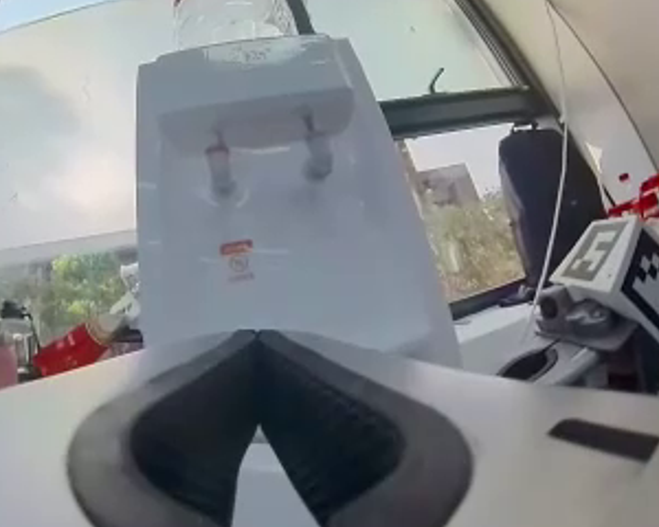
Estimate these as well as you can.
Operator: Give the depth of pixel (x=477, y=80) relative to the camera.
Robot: The depth is 1.174 metres.
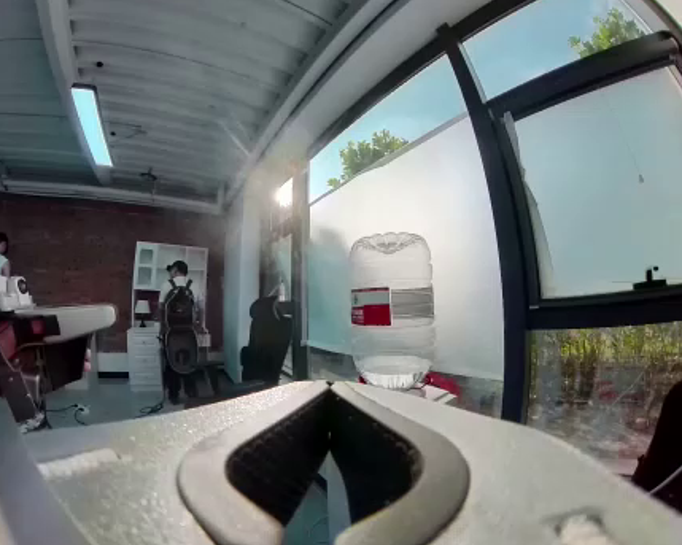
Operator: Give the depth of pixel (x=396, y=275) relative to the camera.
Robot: The depth is 0.602 metres.
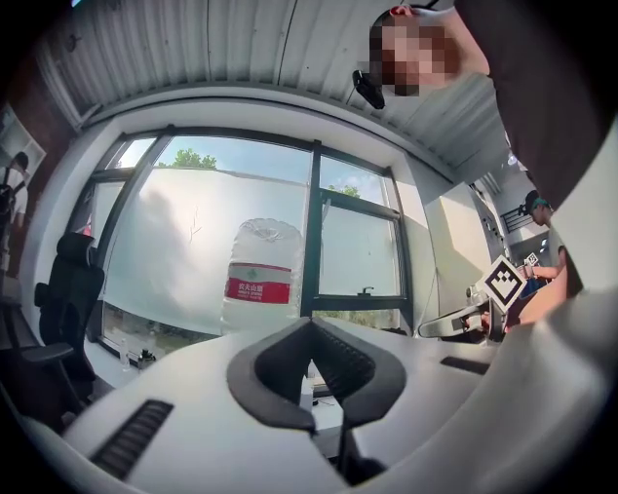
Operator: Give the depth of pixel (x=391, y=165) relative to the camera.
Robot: The depth is 1.489 metres.
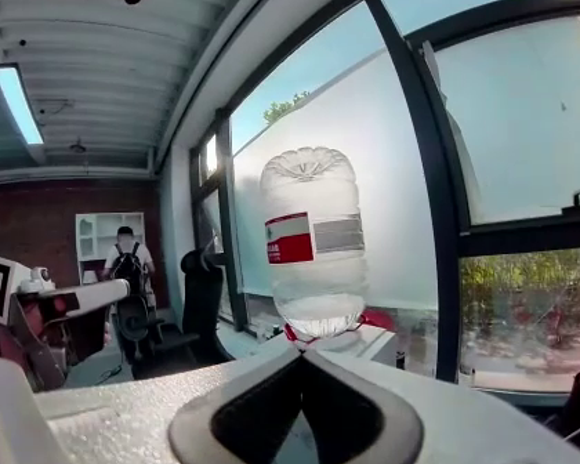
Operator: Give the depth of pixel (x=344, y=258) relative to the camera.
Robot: The depth is 0.422 metres.
